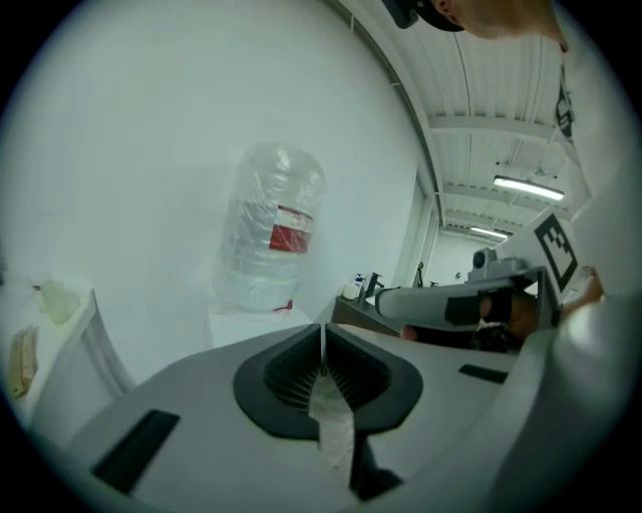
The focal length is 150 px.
- How far is the spot at pixel 210,327 from where the picture was taken (centimetres)? Use a full sentence.
- The distance from the camera to the spot at pixel 210,327 is 31.2 cm.
- Find the distance between the spot at pixel 256,204 and the camera. Measure in centimetres. Use a full sentence.
- The range from the camera to the spot at pixel 256,204 is 30.0 cm.
- Calculate the distance from the bottle at 272,225 to the spot at pixel 322,124. Measure in centimetres. Use a full sentence.
- A straight line from the bottle at 272,225 to the spot at pixel 322,124 would be 62.5 cm long.
- What is the direct line distance between the spot at pixel 256,204 and the spot at pixel 197,348 (centimetres)? Use a full sentence.
- The vector from the spot at pixel 256,204 to the spot at pixel 197,348 has a length of 61.0 cm.
- distance camera the bottle at 272,225
Measure in centimetres. Use a full sentence.
- The bottle at 272,225 sits 31.7 cm from the camera.
- I need the depth offset of the spot at pixel 197,348 relative to the spot at pixel 295,153, please. Measure in centimetres. Use a full sentence.
- With the spot at pixel 295,153 set to zero depth, the spot at pixel 197,348 sits at 12.5 cm.
- Which one is farther, camera-wise: the spot at pixel 322,124 or the spot at pixel 459,274? Use a full sentence.
- Seen from the camera, of the spot at pixel 322,124 and the spot at pixel 459,274 the further one is the spot at pixel 459,274.
- I want to know how far the spot at pixel 221,222 is from the camera. Measure in centimetres. Use a full sentence.
- The spot at pixel 221,222 appears at a camera distance of 43.5 cm.
